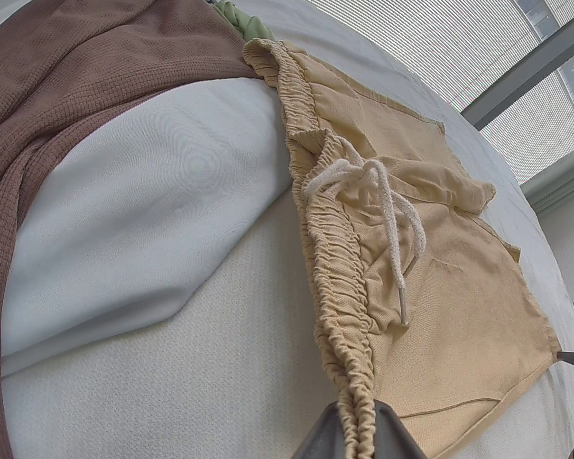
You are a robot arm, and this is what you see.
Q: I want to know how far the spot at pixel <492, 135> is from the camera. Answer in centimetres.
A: 113.8
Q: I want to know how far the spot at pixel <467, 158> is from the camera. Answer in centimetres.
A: 54.6
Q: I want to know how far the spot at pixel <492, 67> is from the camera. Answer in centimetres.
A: 92.5
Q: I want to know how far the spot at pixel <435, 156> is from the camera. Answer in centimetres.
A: 33.5
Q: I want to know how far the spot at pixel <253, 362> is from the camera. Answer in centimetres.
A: 11.6
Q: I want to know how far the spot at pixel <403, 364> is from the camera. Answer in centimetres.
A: 13.2
